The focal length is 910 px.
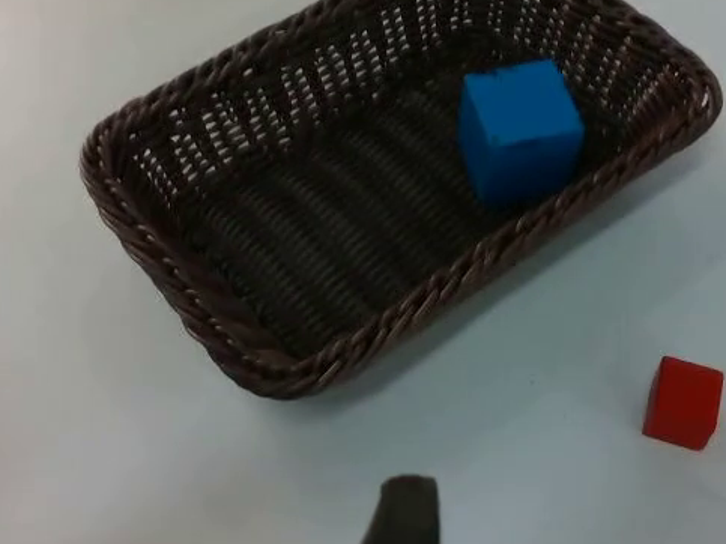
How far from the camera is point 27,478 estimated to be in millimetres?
431

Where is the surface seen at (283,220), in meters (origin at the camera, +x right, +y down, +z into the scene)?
(-0.043, -0.028, 0.501)

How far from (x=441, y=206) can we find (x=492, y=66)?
11.2 cm

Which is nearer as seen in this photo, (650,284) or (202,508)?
(202,508)

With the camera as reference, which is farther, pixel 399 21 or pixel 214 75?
pixel 399 21

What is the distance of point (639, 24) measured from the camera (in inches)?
19.35

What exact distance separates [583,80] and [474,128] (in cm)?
9.5

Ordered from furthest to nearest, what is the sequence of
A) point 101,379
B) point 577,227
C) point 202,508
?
point 577,227
point 101,379
point 202,508

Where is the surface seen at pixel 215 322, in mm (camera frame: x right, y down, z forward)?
(-64, 22, 399)

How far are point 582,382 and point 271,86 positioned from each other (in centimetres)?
22.9

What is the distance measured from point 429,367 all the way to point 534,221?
9.1cm

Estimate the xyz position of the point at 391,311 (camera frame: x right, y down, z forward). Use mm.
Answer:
(12, 17, 399)

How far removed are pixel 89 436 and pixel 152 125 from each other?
15.9cm

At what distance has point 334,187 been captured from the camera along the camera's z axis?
51.3 centimetres

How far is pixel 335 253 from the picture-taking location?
1.597 ft

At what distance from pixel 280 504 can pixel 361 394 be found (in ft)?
0.22

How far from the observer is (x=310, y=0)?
613 millimetres

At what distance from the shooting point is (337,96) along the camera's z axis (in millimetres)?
533

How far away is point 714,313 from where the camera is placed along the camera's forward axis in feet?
1.53

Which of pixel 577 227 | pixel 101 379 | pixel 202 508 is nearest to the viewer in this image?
pixel 202 508

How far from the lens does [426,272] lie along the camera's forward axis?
47.7 centimetres

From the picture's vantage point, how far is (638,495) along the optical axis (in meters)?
0.41
